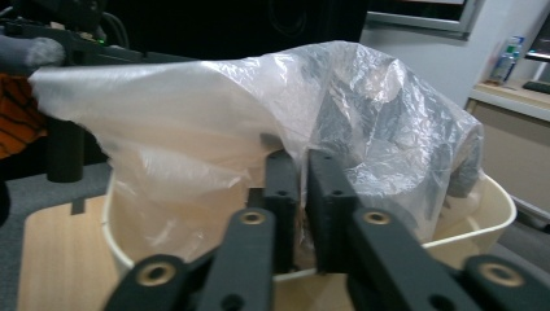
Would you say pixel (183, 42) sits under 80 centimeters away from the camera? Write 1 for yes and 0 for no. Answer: 0
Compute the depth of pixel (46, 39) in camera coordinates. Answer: 17.0 centimeters
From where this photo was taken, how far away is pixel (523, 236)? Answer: 148.0 centimeters
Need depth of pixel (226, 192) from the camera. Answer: 13.3 centimeters
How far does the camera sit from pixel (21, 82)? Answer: 21.3 centimeters
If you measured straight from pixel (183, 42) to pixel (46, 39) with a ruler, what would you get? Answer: 124.7 centimeters
